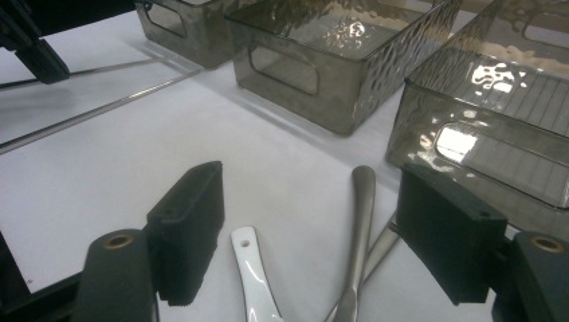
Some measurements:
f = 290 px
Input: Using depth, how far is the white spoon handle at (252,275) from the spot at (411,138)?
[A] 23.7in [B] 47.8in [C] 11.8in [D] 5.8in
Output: [D]
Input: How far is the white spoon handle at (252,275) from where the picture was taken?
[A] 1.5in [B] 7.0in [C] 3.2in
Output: [B]
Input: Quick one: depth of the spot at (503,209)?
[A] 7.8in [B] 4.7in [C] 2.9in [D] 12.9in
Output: [A]
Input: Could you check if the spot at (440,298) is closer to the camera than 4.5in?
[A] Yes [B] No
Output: [B]
